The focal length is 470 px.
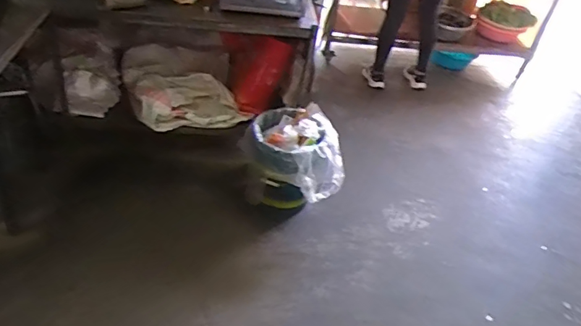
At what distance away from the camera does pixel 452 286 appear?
6.204ft

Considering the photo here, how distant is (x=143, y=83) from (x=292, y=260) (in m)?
1.051

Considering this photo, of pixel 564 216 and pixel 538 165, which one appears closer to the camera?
pixel 564 216

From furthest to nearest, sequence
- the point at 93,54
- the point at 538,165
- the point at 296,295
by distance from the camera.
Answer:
the point at 538,165 > the point at 93,54 > the point at 296,295

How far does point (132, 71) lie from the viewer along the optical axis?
2185 millimetres

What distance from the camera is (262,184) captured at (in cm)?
190.8

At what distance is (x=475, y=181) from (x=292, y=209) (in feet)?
3.544

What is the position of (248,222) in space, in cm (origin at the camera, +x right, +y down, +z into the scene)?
(-17.5, 24.6, 195.4)

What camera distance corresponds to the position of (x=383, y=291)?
71.58 inches

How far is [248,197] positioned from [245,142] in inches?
8.95

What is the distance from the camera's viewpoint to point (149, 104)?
6.308 feet

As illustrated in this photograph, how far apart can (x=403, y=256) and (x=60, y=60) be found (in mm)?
1649

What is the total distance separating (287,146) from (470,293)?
0.932 meters

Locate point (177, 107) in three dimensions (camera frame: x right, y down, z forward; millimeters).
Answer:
(-486, -239, 2026)

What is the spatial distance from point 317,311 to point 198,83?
1.131 metres

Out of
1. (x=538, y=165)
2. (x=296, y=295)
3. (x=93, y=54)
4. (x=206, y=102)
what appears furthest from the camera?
(x=538, y=165)

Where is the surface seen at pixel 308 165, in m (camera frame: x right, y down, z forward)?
(0.066, 0.008, 1.783)

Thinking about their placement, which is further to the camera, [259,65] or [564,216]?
[564,216]

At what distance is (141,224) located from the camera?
70.42 inches

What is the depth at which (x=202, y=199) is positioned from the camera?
1948 millimetres

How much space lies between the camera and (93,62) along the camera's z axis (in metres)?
2.037

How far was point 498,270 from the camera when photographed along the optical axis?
1.993m

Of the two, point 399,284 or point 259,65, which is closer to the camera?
point 399,284
